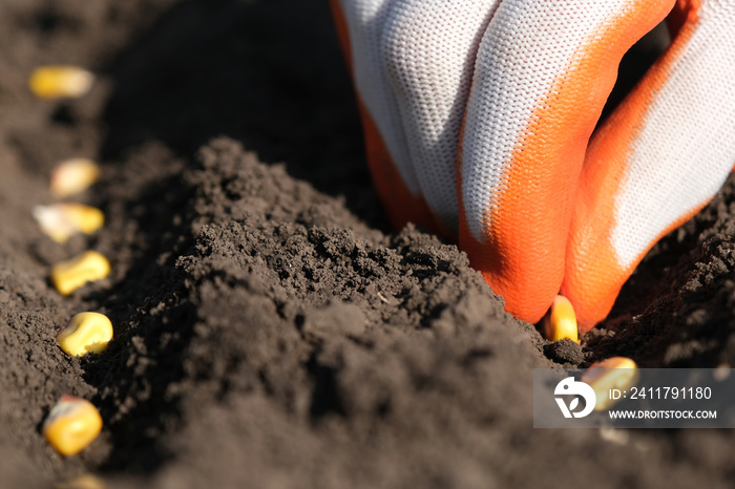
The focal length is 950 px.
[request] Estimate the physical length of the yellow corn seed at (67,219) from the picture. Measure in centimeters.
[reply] 1.2 centimeters
